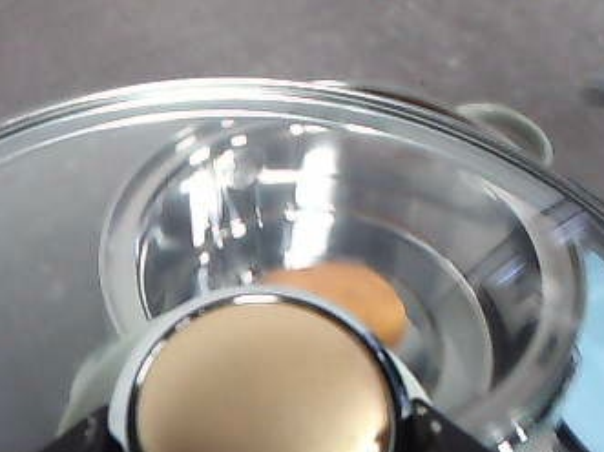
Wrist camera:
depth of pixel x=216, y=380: 113 mm
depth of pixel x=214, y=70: 700 mm
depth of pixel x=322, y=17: 751 mm
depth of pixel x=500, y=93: 695 mm
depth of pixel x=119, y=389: 112 mm
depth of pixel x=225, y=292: 123 mm
